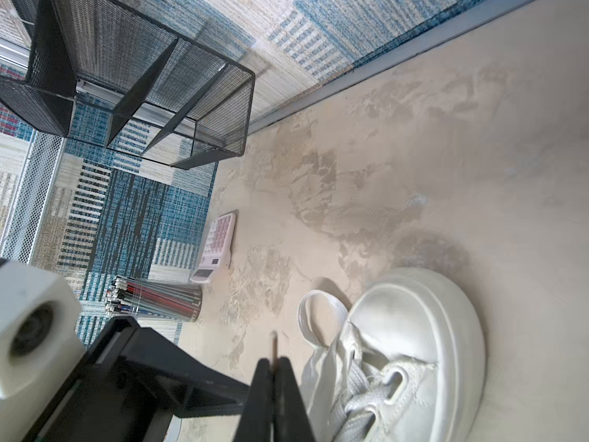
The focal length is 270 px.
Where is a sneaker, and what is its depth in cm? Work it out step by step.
Pixel: (391, 386)
Opposite edges: (304, 370), (484, 364)
Span in the image = √((484 − 304)² + (370 − 364)²) = 180 px
Actual span ≈ 12.7 cm
Depth = focal length × actual span / span in the image = 270 × 12.7 / 180 = 19.1 cm
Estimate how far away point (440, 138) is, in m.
0.233
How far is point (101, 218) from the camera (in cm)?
67.2
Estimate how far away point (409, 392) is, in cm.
16.8
